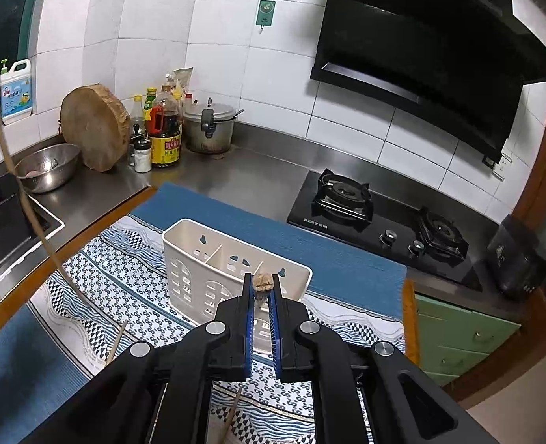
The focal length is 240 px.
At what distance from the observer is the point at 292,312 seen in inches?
3.78

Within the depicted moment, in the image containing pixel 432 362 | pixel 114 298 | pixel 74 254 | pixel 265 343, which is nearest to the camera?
pixel 265 343

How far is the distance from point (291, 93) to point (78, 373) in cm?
109.1

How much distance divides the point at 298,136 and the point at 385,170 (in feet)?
1.323

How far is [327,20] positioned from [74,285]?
1.072 m

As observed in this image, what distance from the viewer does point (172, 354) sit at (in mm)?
68

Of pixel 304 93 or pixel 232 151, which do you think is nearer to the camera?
pixel 304 93

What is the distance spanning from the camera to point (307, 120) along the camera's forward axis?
0.956 meters

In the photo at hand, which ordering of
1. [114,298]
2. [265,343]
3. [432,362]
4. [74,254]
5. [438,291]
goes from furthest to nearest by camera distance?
[432,362] > [438,291] > [74,254] > [114,298] > [265,343]

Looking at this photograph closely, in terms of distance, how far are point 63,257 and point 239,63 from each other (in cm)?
97.7

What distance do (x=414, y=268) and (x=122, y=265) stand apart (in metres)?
0.738

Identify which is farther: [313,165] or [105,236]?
[313,165]

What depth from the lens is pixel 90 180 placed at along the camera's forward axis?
62.9 centimetres

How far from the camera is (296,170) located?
0.986 metres

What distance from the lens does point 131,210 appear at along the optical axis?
1.810 feet

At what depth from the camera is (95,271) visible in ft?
1.183

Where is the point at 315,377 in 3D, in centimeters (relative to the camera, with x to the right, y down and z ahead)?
(1.4, 4.8, 6.3)

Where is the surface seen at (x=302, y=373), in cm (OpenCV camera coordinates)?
(1.0, 4.9, 6.8)

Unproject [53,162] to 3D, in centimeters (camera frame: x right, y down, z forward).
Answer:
(-81.1, -22.3, 60.3)

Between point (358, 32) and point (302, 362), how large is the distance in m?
0.969

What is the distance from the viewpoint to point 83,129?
1.960 feet

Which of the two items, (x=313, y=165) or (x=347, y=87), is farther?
(x=313, y=165)

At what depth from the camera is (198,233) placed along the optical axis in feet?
1.101
